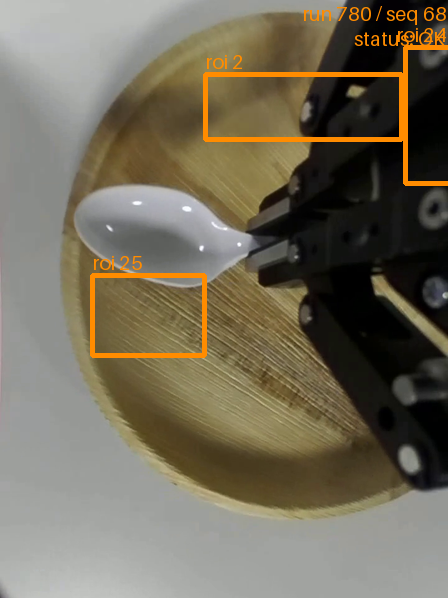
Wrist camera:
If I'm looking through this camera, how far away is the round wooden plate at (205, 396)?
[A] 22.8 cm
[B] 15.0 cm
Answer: [A]
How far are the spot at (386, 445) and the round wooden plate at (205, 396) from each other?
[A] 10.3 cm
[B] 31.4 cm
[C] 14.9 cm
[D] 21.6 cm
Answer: [C]
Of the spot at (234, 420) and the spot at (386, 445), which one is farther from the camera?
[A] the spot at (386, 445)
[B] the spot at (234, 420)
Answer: [B]
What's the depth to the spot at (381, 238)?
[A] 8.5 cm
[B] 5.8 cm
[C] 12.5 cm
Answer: [A]
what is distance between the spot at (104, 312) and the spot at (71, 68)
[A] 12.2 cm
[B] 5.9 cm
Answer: [A]
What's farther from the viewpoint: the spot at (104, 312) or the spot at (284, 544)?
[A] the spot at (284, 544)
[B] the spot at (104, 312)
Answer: [A]
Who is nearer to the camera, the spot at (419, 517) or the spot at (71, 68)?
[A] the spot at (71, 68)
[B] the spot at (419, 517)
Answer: [A]
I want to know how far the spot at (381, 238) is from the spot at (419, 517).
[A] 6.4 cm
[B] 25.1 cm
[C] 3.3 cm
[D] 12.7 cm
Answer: [B]
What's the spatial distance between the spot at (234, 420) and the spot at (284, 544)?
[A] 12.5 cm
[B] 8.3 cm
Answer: [B]
